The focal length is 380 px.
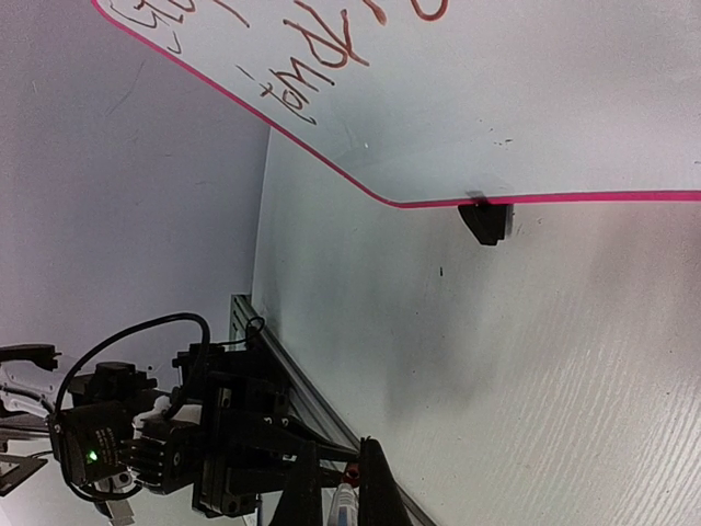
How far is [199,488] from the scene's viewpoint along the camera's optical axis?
20.0 cm

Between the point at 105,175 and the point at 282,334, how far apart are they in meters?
0.417

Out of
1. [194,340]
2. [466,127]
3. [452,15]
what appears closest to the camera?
[452,15]

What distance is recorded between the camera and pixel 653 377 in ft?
0.441

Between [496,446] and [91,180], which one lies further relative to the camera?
[91,180]

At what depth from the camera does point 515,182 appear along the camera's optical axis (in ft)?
0.576

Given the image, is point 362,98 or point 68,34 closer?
point 362,98

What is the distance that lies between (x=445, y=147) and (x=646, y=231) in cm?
11.2

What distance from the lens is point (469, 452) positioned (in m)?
0.239

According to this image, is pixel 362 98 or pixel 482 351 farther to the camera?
pixel 482 351

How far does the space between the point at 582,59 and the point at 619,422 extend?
172 mm

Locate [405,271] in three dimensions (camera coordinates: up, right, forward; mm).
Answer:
(-6, 53, 312)

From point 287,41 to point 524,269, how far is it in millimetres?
181

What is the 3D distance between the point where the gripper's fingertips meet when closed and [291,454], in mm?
131

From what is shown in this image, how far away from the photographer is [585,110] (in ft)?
0.352

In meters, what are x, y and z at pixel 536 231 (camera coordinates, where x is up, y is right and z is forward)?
(0.019, 0.114, 0.202)

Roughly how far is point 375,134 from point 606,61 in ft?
0.433

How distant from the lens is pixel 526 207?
0.209 metres

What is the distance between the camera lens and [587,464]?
159mm

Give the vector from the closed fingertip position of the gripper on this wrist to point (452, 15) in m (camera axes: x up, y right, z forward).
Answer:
(0.131, 0.033, 0.006)

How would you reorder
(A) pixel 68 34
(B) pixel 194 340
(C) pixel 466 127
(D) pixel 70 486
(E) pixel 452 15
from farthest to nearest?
1. (B) pixel 194 340
2. (A) pixel 68 34
3. (D) pixel 70 486
4. (C) pixel 466 127
5. (E) pixel 452 15

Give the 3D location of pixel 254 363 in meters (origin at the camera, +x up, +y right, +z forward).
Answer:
(-0.157, -0.137, 0.571)

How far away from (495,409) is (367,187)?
7.21 inches

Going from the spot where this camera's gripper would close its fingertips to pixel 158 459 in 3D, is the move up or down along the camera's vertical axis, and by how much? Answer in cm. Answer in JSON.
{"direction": "down", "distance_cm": 3.7}

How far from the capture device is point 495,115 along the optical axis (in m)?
0.137

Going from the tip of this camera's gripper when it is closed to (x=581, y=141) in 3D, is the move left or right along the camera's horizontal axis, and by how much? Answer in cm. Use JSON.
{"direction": "right", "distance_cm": 9.2}

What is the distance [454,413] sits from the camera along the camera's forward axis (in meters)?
0.255
